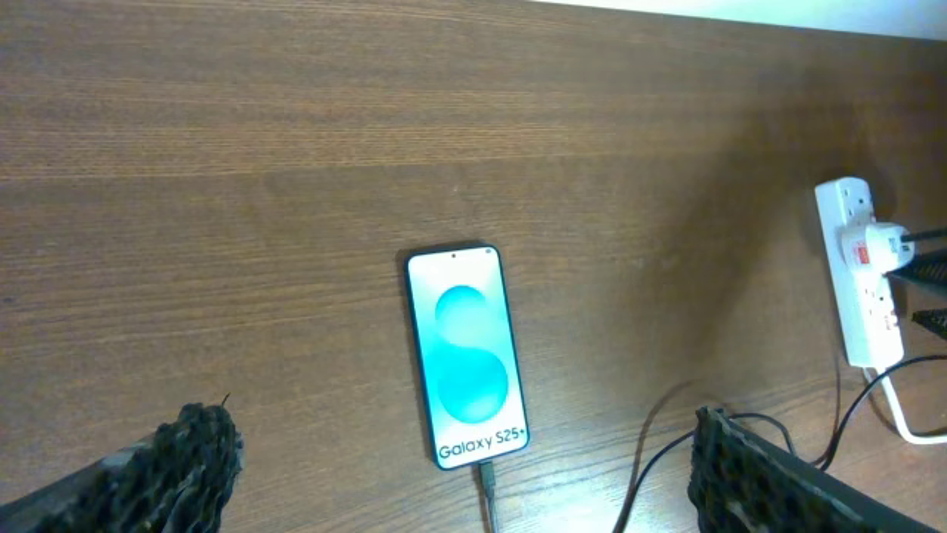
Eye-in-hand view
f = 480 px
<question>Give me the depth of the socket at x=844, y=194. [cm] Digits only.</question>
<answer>52.1</answer>
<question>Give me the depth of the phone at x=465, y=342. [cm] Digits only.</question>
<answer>36.1</answer>
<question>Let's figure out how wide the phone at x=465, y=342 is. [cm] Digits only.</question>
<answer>7.3</answer>
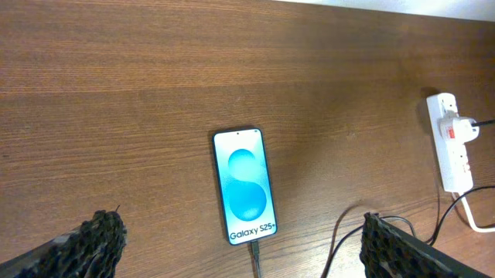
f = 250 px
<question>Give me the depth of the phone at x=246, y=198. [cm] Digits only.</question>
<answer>35.9</answer>
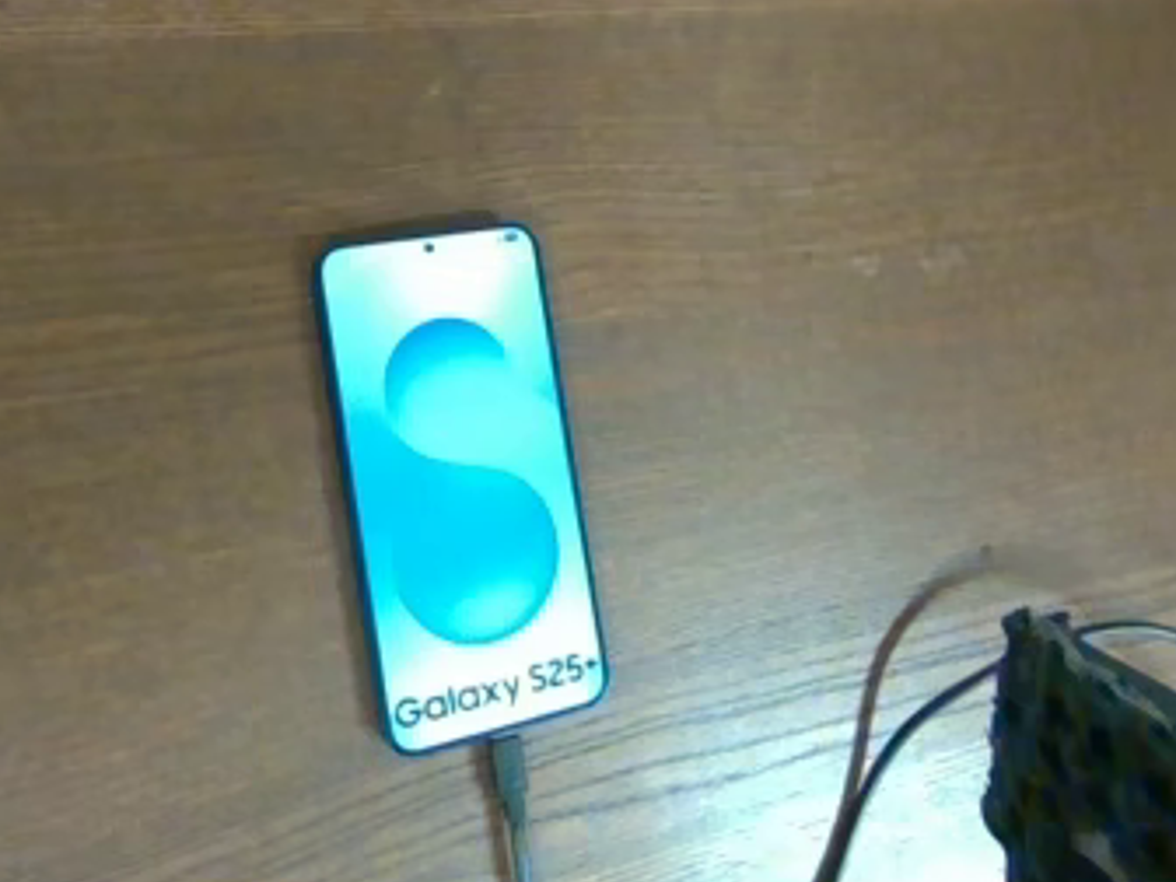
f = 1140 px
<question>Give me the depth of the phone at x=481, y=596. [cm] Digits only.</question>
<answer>35.7</answer>
